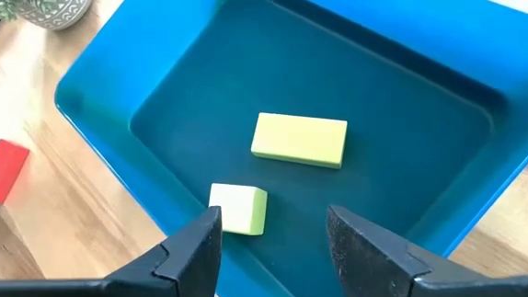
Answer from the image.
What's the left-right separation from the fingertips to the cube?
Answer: left by 0.6 inches
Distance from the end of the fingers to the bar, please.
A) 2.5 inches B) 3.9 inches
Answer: B
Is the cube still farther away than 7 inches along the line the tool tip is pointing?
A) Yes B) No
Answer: B
